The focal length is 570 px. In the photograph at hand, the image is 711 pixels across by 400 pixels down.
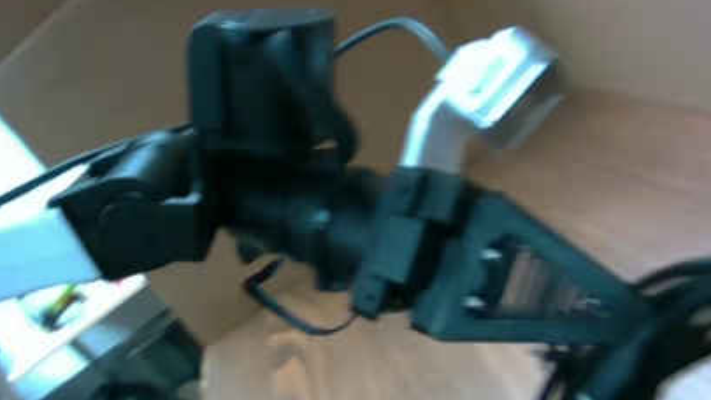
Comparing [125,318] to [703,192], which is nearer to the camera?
[703,192]

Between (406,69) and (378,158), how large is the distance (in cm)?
15.0

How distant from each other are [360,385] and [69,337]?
175.4cm

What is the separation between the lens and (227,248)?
97.6 centimetres

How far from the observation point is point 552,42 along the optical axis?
975 mm

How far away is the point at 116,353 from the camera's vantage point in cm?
226.3

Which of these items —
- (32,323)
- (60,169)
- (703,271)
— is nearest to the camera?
(703,271)

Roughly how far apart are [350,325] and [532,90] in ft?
2.007

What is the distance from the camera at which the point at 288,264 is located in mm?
1003

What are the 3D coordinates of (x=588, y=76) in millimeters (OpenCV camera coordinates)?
(349, -186, 938)

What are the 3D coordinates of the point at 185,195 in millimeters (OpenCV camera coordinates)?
(-90, -2, 291)

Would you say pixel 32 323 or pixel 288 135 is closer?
pixel 288 135

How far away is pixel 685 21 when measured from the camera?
2.231 feet

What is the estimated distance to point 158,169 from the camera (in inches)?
11.15

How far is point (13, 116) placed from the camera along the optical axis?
0.863 meters

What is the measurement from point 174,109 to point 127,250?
26.29 inches

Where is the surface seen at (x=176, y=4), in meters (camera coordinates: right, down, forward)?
(-0.276, -0.300, 0.861)

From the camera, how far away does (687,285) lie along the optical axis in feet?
0.713

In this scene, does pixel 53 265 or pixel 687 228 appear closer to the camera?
pixel 53 265

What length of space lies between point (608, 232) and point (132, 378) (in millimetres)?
2173

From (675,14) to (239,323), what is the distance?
778 mm

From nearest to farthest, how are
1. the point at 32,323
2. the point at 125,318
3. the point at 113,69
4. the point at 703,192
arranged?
1. the point at 703,192
2. the point at 113,69
3. the point at 32,323
4. the point at 125,318

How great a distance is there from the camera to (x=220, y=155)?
0.298 metres
